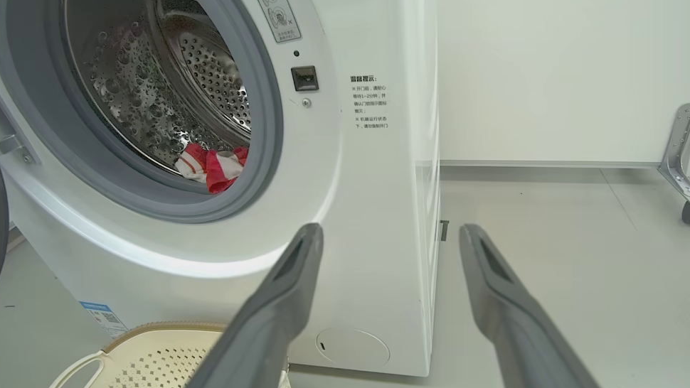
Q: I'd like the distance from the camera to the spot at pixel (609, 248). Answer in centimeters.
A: 66.1 centimeters
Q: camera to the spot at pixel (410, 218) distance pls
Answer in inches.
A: 12.9 inches
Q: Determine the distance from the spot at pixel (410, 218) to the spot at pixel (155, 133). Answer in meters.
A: 0.440 meters
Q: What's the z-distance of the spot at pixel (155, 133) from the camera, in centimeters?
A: 56.4 centimeters
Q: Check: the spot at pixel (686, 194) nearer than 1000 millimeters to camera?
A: Yes
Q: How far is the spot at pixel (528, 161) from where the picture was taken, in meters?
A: 0.854 meters
